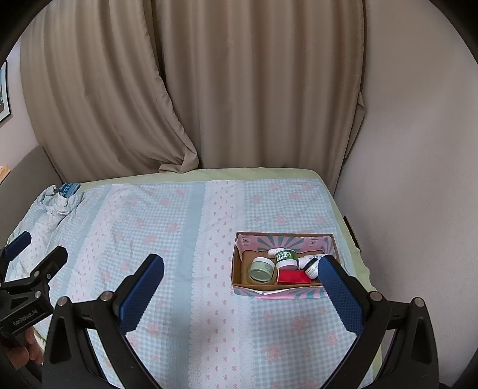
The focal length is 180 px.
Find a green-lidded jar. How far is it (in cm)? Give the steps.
Pixel: (261, 268)
Opposite edges: (249, 266), (273, 273)
Size in pixels = sqrt((273 - 249)^2 + (273 - 266)^2) = 25 px
Physical size: about 7.1 cm
Depth = focal length * physical size / size in pixels = 180 * 7.1 / 25 = 51.1 cm
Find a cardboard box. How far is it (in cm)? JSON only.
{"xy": [236, 269], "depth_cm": 50.1}
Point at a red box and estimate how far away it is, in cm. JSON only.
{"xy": [292, 277], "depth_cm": 50.0}
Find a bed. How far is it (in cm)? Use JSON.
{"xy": [167, 227], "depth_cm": 69.6}
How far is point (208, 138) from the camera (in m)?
0.88
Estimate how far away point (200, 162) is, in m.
1.00
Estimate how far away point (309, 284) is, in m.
0.43
